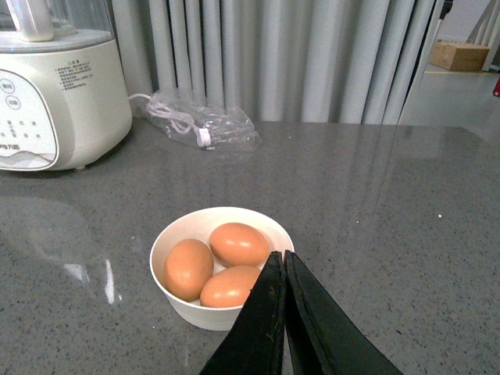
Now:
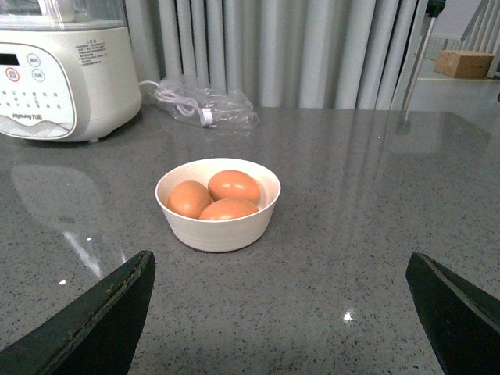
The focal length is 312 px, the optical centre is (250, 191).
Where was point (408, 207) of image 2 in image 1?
[430, 258]
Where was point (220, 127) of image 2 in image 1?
[219, 149]
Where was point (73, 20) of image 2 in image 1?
[53, 38]
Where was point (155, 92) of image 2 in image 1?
[147, 106]
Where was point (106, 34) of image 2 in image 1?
[91, 52]
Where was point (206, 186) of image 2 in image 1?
[207, 243]
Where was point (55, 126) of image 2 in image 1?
[35, 156]
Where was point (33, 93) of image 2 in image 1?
[9, 121]
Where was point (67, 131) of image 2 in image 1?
[49, 162]
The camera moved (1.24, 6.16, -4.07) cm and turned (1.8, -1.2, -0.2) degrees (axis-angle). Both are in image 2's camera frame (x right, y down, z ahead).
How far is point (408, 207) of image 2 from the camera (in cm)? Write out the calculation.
Match in image 1: (430, 258)
Lens distortion: small
With the camera's turn undone = (430, 258) rotated by (-1.8, 1.2, 0.2) degrees = (440, 270)
Shift in y = 270 − 207 = 63 px
Pixels from centre = 270 − 191 = 79 px
Depth = (focal length × move down − pixels from centre × move ahead) / shift = (312 × 6.16 − 79 × (-4.07)) / 63 = (1921.92 − (-321.53)) / 63 = 2243.45 / 63 = 35.6 cm
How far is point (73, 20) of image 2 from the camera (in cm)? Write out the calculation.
Match in image 1: (53, 38)
Lens distortion: small
With the camera's turn undone = (53, 38) rotated by (-1.8, 1.2, 0.2) degrees = (65, 51)
Shift in y = 51 − 20 = 31 px
Pixels from centre = 51 − 191 = -140 px
Depth = (focal length × move down − pixels from centre × move ahead) / shift = (312 × 6.16 − (-140) × (-4.07)) / 31 = (1921.92 − 569.8) / 31 = 1352.12 / 31 = 43.6 cm
